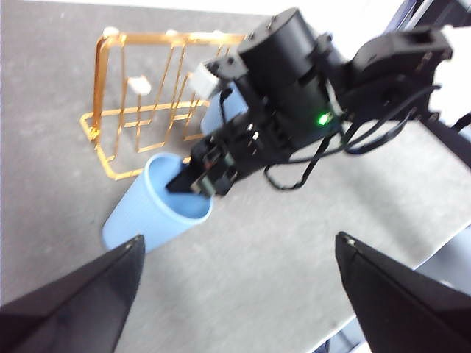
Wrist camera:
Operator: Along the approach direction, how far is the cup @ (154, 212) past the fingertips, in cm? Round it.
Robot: approx. 17 cm
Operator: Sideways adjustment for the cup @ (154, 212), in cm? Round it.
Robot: left: 8 cm
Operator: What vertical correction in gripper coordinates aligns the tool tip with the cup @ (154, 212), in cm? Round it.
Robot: down: 7 cm
